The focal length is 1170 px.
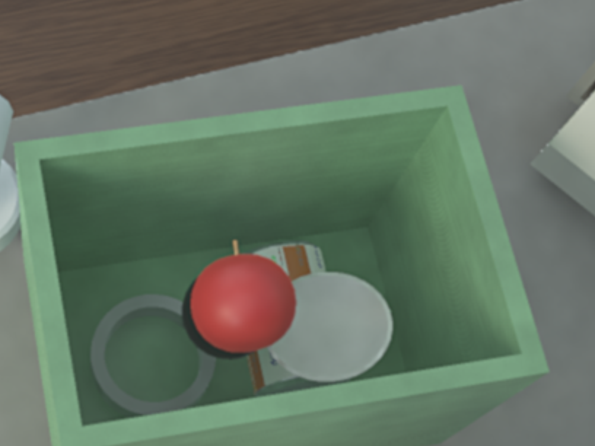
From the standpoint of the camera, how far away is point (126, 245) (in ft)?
2.960

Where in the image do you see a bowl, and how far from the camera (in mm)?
(334, 328), 860 mm

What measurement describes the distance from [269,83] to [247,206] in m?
0.183

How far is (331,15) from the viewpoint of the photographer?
201.7cm

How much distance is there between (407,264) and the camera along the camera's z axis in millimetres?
909

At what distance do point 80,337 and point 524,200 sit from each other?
0.398 metres

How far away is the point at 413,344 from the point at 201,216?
19.4 centimetres

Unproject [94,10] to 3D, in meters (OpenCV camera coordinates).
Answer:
(-0.339, -0.355, 1.936)

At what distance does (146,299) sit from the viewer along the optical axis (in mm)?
904

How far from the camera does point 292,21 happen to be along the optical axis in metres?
1.998

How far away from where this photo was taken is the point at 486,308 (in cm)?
77.8

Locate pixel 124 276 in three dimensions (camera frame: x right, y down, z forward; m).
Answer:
(-0.139, 0.043, 0.933)

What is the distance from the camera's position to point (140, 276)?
93.6 centimetres

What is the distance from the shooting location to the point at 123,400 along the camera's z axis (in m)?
0.871
